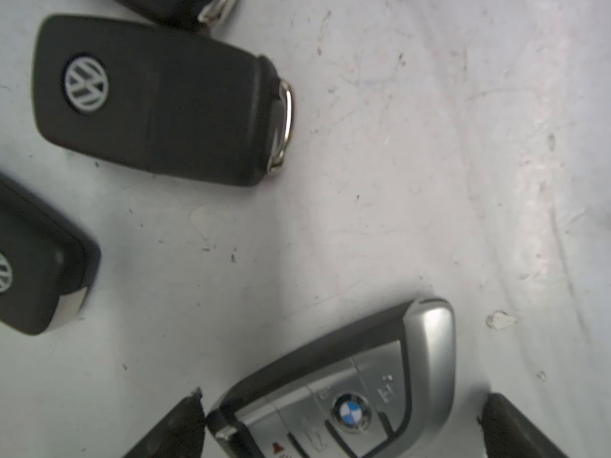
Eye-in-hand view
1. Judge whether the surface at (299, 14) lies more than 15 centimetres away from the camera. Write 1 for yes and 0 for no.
0
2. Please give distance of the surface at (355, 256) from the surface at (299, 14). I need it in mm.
63 millimetres
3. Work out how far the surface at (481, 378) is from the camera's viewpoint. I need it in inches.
3.6 inches
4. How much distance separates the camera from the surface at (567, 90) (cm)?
7.4 centimetres
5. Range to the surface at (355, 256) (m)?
0.091 metres
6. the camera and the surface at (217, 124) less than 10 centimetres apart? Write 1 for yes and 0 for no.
1
